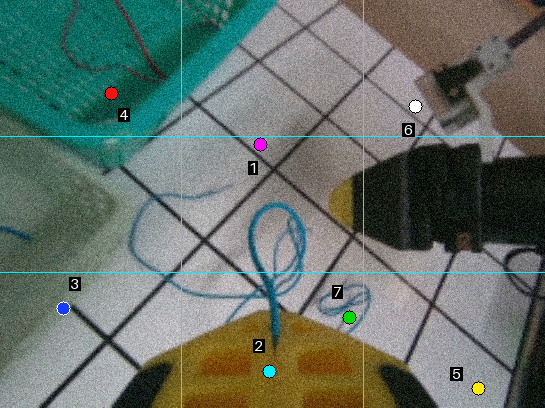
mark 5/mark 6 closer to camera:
mark 5
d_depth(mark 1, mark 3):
11.8 centimeters
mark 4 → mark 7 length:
29.3 centimeters
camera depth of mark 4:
30.6 centimeters
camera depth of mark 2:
6.2 centimeters
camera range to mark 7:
29.0 centimeters
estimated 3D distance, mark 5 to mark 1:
30.1 centimeters
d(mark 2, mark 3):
20.9 centimeters
